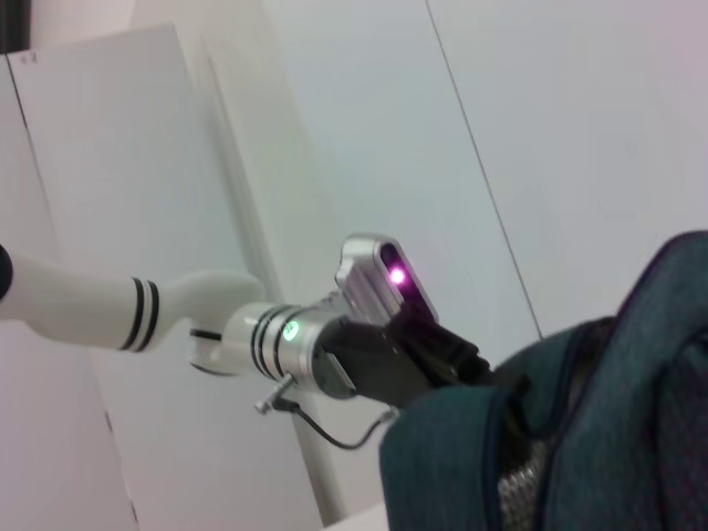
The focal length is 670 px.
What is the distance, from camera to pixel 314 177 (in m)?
1.170

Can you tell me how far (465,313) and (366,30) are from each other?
1.346 feet

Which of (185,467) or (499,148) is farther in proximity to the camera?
(185,467)

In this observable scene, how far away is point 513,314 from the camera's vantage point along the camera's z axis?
818mm

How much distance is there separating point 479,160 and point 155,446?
100.8 centimetres

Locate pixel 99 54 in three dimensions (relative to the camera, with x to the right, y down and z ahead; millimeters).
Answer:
(-579, -470, 1492)

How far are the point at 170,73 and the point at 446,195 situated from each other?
0.905m

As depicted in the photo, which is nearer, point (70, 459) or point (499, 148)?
point (499, 148)

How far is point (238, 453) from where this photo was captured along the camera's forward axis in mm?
1479

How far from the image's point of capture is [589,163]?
2.228 feet

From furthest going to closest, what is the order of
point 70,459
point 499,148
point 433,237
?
point 70,459 → point 433,237 → point 499,148

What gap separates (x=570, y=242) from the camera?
2.372 ft

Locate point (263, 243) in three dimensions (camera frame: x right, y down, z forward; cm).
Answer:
(-21.3, -5.2, 145.8)

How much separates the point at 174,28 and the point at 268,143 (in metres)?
0.439

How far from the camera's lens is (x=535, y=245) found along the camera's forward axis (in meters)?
0.763

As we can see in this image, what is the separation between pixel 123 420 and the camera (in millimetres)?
1437

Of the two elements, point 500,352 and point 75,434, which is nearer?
point 500,352

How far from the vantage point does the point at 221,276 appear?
570 millimetres

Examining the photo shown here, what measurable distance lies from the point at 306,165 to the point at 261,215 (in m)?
0.282

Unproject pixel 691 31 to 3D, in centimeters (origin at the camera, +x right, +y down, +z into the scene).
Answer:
(27.8, -19.9, 56.8)

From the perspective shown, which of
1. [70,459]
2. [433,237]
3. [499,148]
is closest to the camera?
[499,148]

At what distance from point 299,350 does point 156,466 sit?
1147mm

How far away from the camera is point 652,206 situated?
0.636 meters
